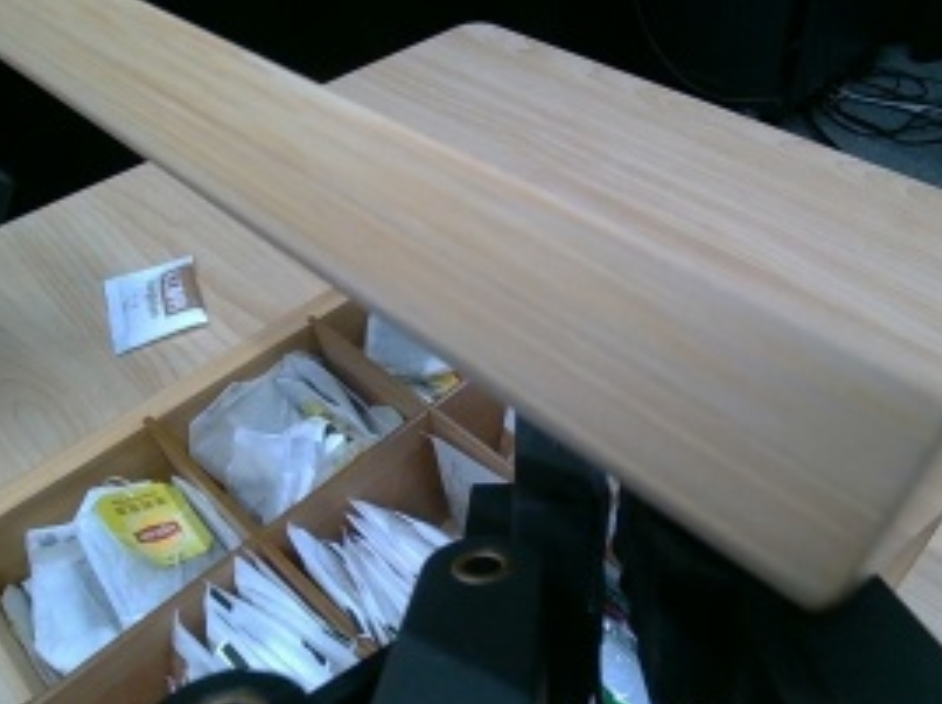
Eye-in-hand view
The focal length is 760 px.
Give me the width of the yellow label at (148, 516), please.
That'd be about 2.4cm.
i need the depth for the yellow label at (148, 516)
Close to 24.7cm.
